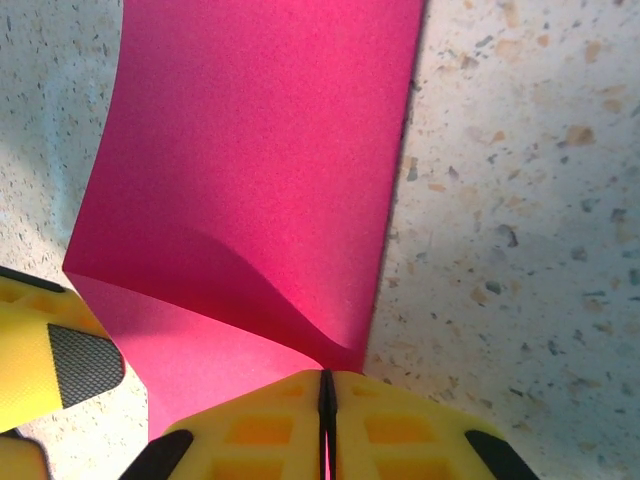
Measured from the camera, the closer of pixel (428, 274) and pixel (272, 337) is pixel (428, 274).
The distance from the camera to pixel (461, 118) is 71 millimeters.
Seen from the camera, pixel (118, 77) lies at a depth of 121 millimeters.
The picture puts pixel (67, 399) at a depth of 124 millimeters.
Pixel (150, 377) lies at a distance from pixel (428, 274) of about 104 millimeters.
